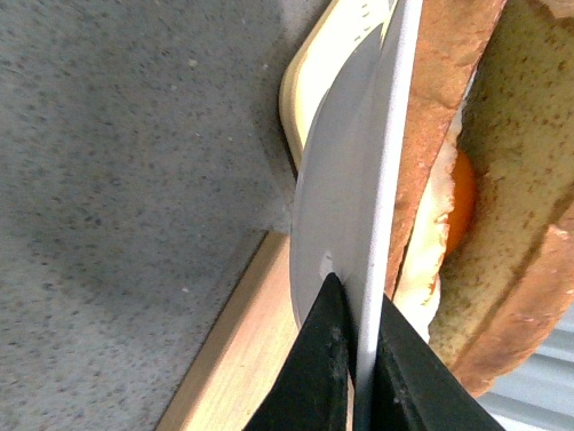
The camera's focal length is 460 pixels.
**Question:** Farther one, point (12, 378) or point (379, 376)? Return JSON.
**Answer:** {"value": "point (12, 378)"}

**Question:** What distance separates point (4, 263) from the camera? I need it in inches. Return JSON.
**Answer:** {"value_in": 5.9}

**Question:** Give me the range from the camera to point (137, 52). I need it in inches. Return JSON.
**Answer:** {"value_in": 7.4}

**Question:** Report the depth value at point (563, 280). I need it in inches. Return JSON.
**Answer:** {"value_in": 5.0}

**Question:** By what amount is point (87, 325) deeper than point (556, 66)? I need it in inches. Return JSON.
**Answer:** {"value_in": 2.5}

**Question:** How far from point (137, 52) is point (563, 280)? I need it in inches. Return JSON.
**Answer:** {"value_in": 6.9}

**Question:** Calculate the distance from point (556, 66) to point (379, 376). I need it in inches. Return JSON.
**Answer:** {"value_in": 4.0}

